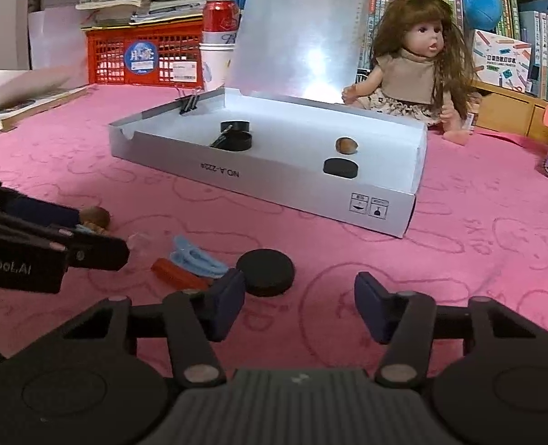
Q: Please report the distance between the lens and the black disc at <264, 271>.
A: Approximately 7.4 inches.
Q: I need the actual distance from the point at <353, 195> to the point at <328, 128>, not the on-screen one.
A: I get 8.8 inches.
